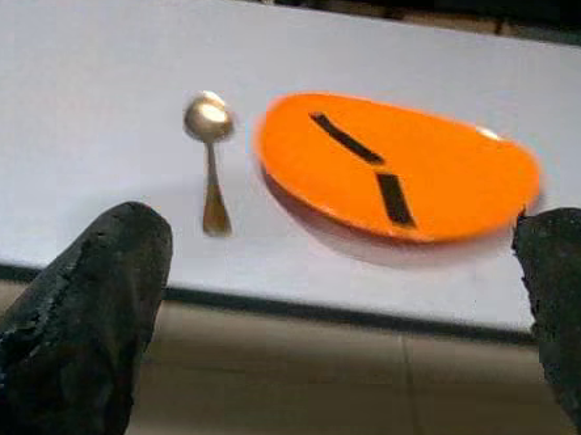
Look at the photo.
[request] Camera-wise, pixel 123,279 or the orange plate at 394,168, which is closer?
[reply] Pixel 123,279.
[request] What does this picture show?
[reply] A metal spoon and an orange plate marked with two dark strips sit on a white table, with two dark gripper fingers at the edges of the view.
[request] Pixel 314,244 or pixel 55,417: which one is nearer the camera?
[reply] Pixel 55,417.
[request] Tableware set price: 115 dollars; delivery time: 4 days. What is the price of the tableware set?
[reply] 115 dollars
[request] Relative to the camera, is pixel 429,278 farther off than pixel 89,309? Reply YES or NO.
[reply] YES.
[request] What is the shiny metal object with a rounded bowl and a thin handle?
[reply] A spoon
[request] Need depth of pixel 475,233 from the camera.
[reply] About 0.334 m.
